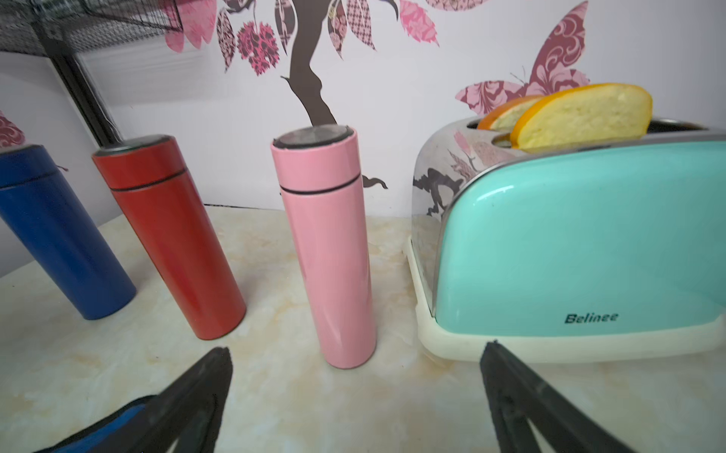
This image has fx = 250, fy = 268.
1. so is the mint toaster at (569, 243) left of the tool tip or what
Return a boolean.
false
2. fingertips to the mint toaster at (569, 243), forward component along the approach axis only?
roughly 4.1 inches
